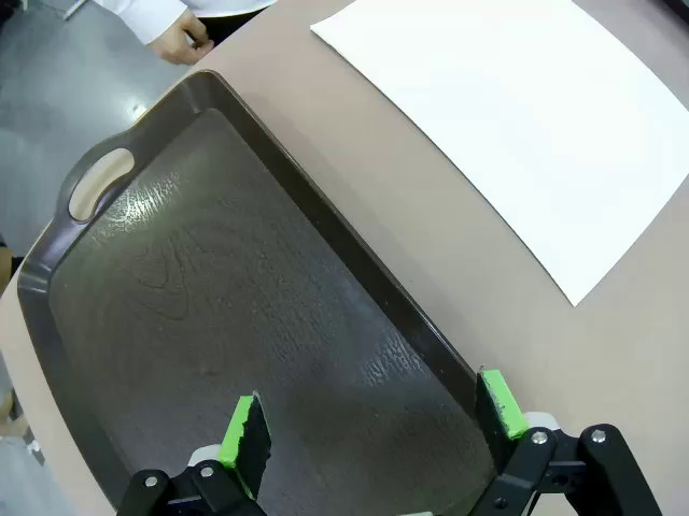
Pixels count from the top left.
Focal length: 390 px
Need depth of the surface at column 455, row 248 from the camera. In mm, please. about 240 mm
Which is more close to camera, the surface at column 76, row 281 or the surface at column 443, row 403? the surface at column 443, row 403
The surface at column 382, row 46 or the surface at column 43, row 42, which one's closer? the surface at column 382, row 46
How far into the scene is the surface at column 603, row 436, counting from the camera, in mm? about 80 mm
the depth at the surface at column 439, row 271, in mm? about 239 mm
